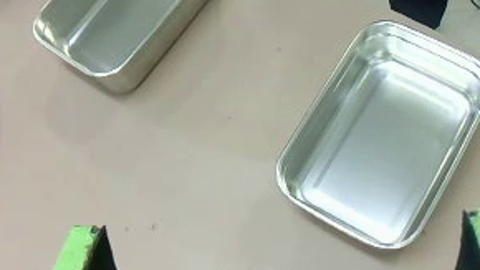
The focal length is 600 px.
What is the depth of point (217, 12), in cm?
61.2
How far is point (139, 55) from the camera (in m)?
0.554
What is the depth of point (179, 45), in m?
0.601
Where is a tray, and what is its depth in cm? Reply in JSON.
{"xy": [369, 163], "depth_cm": 52.2}
